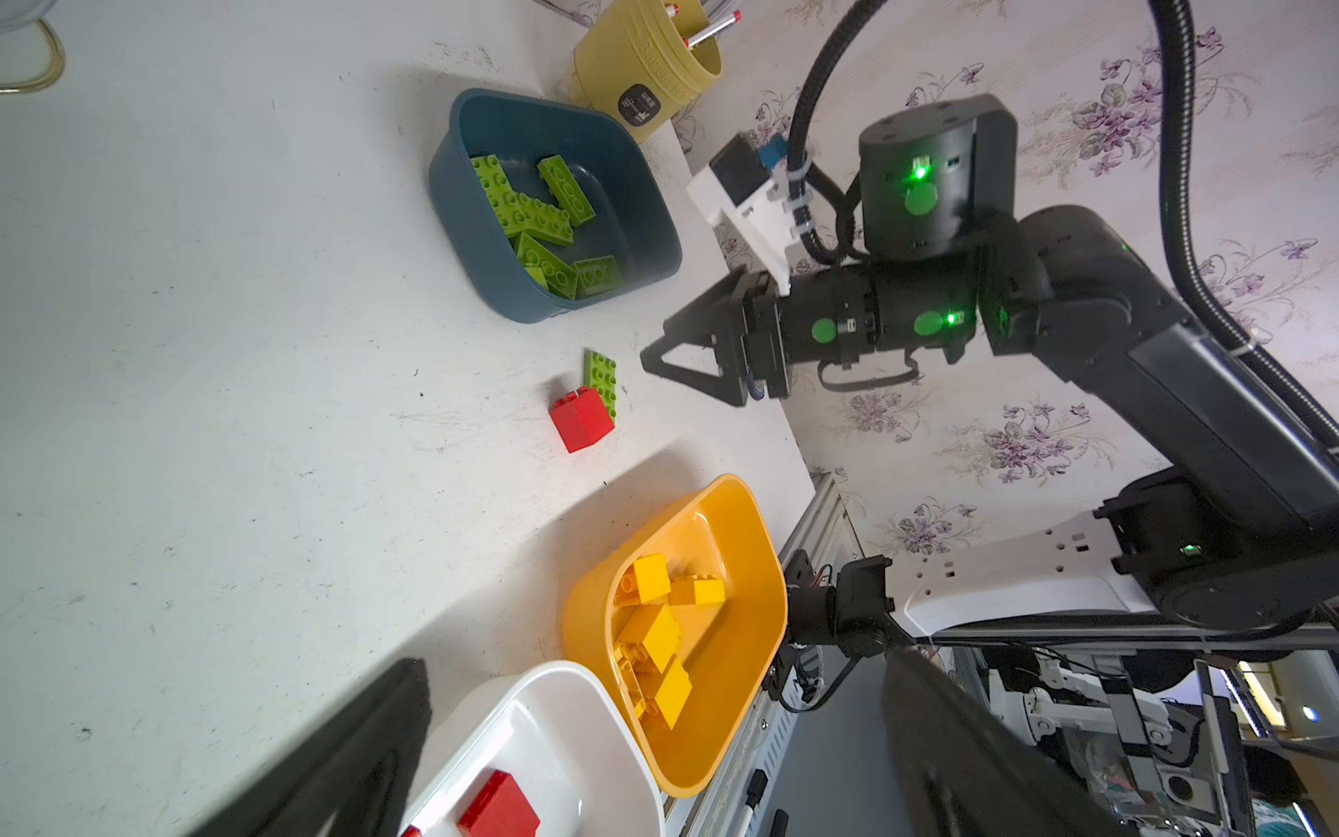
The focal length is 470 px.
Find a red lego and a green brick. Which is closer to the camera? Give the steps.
Red lego: at (579, 413), depth: about 38.3 cm
Green brick: at (555, 172), depth: about 46.2 cm
Comparison: 38.3 < 46.2
Answer: red lego
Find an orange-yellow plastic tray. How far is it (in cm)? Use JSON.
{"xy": [708, 533], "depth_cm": 51.2}
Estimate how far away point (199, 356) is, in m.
0.239
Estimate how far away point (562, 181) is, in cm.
47.0
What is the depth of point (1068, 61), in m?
0.561
